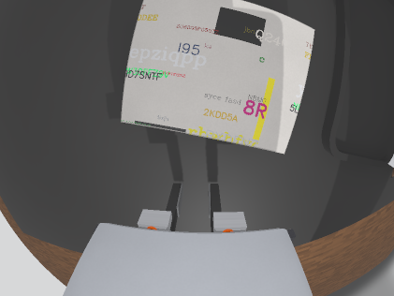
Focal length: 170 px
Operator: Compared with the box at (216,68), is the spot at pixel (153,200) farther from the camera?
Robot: Yes
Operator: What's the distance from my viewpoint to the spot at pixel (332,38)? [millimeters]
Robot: 78 mm
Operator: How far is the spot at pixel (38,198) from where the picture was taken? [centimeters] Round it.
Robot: 15 cm
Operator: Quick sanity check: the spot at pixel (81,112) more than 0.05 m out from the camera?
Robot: Yes
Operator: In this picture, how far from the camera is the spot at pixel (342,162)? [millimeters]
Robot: 112 mm
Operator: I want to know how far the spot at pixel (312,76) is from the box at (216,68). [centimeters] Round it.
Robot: 8 cm
